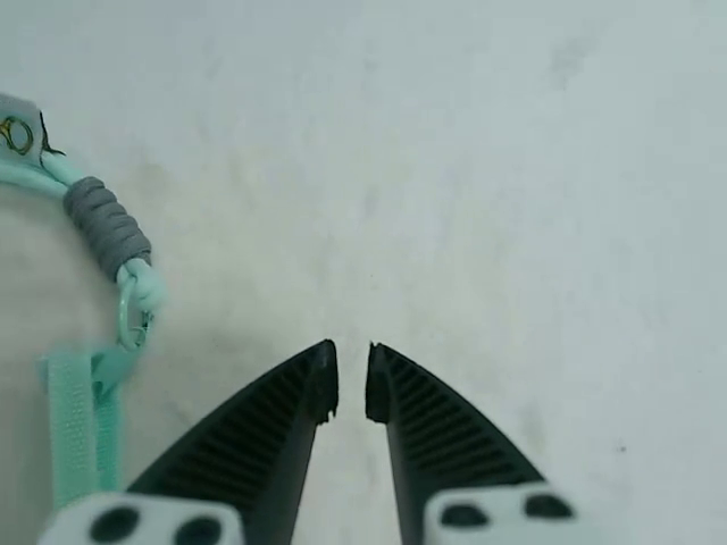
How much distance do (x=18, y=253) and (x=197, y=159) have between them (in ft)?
0.237

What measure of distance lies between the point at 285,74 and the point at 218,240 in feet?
0.269

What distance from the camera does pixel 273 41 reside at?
22.9 centimetres

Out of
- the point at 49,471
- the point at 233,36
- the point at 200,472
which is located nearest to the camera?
the point at 200,472

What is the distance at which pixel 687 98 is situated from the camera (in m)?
0.243

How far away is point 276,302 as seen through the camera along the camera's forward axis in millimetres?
191

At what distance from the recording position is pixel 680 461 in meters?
0.189

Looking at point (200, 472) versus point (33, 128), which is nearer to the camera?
point (200, 472)

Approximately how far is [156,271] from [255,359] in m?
0.049

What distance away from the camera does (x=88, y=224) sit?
0.180 meters

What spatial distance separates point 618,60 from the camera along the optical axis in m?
0.246

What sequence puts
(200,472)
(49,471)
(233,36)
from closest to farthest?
(200,472), (49,471), (233,36)

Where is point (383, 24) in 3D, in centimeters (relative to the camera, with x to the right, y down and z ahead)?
(0.4, -11.5, 23.9)

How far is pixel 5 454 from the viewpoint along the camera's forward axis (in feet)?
0.539

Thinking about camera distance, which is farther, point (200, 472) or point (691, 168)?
point (691, 168)

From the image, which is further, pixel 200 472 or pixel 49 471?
pixel 49 471

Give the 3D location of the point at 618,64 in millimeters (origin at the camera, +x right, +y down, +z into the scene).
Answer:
(117, -100, 245)

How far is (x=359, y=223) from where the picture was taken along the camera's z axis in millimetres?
205

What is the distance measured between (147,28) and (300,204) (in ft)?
0.356

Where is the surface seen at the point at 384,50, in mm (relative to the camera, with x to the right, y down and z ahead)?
(5, -101, 234)

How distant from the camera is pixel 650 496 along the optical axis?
185 mm

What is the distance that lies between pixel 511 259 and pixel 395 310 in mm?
53

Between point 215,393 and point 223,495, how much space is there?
0.103m
